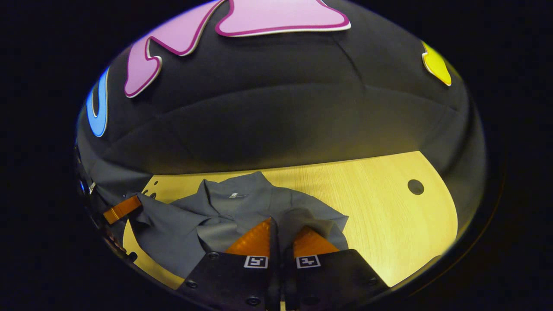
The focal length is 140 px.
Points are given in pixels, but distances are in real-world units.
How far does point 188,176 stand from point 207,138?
10.45 inches

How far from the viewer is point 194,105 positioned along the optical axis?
0.17 meters

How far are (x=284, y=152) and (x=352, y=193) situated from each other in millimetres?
178

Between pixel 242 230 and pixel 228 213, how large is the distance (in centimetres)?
5.9

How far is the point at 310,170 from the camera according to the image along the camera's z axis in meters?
0.33

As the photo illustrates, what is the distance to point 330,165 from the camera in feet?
1.09

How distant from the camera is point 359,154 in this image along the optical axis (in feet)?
1.01

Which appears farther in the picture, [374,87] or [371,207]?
[371,207]

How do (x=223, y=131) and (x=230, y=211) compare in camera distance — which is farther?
(x=230, y=211)

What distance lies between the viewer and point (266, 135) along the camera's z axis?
24.6 cm

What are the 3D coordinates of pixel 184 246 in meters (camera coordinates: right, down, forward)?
(-0.195, 0.208, 0.183)

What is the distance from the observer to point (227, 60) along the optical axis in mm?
118

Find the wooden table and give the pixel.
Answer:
(389, 216)

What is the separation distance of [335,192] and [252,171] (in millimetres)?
211

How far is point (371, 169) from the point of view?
0.29 m

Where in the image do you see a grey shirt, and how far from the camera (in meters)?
(224, 216), 0.255 meters

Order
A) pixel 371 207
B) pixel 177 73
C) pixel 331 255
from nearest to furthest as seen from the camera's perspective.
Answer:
1. pixel 331 255
2. pixel 177 73
3. pixel 371 207

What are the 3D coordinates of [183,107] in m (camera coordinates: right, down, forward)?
(-0.150, -0.094, 0.169)

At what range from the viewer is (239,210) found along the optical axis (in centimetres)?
26.3
